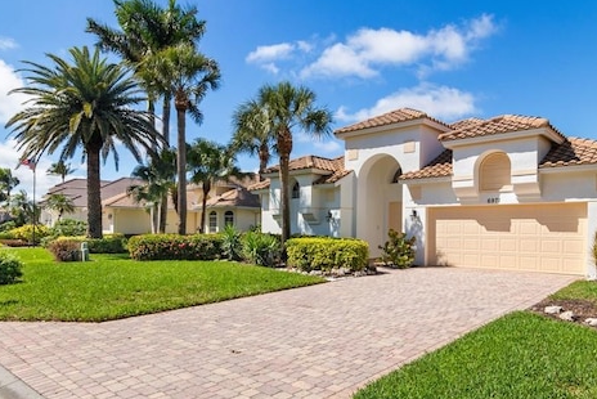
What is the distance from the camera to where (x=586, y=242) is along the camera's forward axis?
14.6 m

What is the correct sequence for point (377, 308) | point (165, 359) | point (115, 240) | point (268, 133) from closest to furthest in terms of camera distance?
point (165, 359), point (377, 308), point (268, 133), point (115, 240)

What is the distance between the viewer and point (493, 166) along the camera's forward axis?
16.8 m

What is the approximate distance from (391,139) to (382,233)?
209 inches

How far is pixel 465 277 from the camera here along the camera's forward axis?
46.3ft

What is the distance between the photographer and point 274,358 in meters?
5.67

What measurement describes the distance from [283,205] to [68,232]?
25.8 m

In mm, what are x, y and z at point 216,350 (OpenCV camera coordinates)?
(-1229, 2277, 6007)

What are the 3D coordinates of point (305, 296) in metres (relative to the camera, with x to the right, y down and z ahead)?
(0.19, 2.60, 10.76)

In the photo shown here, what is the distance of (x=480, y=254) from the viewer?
55.9 feet

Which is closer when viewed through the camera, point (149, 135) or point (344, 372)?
point (344, 372)

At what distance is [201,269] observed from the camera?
1478cm

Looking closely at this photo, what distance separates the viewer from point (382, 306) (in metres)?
9.21

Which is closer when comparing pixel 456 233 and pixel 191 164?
pixel 456 233

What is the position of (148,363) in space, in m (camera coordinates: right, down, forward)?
(-2.05, 2.24, 5.43)

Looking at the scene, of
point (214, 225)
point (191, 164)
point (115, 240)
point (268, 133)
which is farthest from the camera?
point (214, 225)

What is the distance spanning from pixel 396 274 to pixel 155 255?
1122cm

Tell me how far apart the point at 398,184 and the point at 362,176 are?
2.64m

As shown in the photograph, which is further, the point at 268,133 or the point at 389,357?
the point at 268,133

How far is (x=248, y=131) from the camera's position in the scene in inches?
716

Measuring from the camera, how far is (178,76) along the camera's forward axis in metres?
21.1

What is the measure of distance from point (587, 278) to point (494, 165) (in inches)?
209

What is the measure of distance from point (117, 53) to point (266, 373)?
28.8 metres
